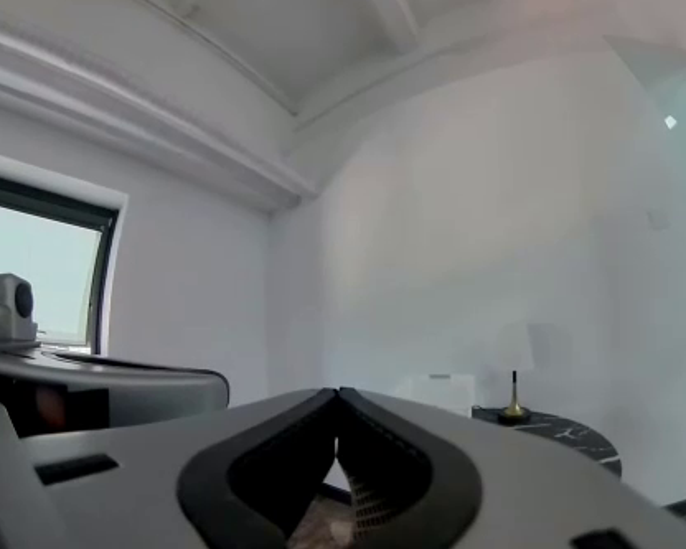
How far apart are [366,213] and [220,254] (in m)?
1.008

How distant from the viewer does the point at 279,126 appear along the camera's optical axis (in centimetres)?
207.4

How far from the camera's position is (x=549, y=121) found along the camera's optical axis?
35.63 inches

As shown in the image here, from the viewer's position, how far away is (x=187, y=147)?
1.152 metres

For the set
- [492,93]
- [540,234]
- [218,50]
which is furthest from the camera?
[218,50]

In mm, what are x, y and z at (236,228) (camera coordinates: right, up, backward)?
(-772, 333, -1712)

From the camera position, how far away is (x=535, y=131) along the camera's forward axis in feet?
3.112

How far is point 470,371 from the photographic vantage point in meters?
1.013

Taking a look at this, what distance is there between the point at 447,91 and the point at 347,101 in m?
0.852

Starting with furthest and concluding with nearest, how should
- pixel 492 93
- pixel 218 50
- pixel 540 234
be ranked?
pixel 218 50 → pixel 492 93 → pixel 540 234

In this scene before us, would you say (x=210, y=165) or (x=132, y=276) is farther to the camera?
(x=210, y=165)

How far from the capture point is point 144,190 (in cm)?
121.2

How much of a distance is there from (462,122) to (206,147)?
141.5 centimetres

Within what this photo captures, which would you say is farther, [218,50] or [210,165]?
[218,50]

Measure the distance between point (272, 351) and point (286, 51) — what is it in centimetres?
253.3

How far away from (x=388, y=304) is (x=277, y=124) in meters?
1.925

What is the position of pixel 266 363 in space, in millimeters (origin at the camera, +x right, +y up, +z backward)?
(-561, -655, -1736)

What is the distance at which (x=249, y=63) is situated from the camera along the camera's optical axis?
5.890ft

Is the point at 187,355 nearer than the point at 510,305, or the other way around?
the point at 510,305

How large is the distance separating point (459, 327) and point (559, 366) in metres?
0.473

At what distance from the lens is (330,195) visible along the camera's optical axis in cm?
161.2

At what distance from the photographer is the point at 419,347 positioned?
1161 mm

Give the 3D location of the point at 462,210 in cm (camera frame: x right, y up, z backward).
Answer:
(58.7, 31.4, -113.1)
